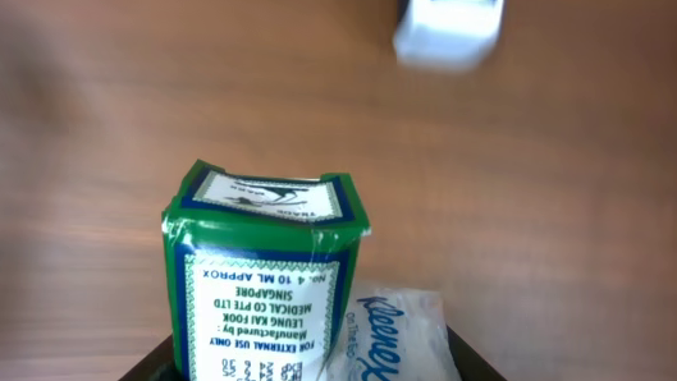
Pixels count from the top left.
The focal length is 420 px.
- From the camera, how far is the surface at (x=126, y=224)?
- roughly 13.6 inches
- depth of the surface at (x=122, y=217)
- roughly 13.6 inches
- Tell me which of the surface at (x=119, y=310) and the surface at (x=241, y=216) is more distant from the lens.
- the surface at (x=119, y=310)
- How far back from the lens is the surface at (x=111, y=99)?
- roughly 14.1 inches
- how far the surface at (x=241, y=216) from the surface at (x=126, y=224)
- roughly 12.9 inches
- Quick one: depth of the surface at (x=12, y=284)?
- roughly 12.4 inches
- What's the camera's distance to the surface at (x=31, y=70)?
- roughly 13.6 inches
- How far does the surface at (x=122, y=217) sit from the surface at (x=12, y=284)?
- roughly 3.8 inches
